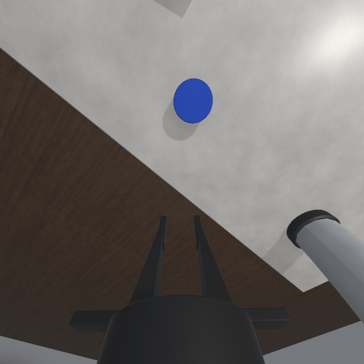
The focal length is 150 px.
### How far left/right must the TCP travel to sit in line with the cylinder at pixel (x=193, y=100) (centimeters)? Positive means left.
-1.7

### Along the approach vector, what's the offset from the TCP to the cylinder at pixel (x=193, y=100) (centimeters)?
8.4

